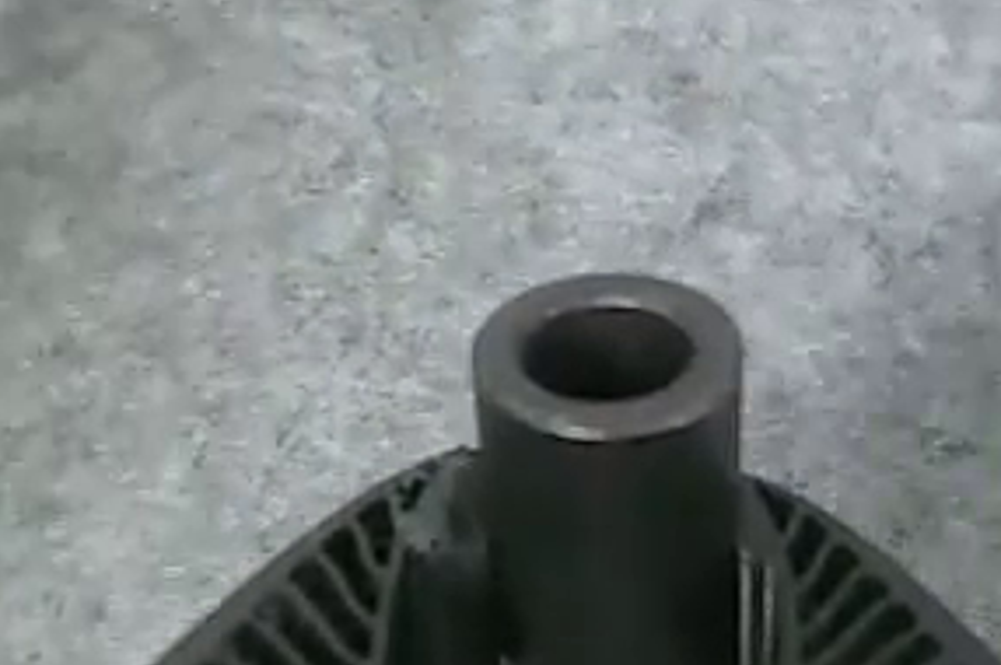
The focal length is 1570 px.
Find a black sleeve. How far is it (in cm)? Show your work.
Position in the image: (607, 488)
Edge pixels: (484, 530), (740, 530)
Span in pixels = 740 - 484 = 256 px
Physical span: about 1.9 cm
Depth = focal length * physical span / span in pixels = 1570 * 1.9 / 256 = 11.7 cm
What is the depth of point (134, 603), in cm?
22.9
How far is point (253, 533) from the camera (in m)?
0.234
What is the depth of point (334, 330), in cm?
24.8
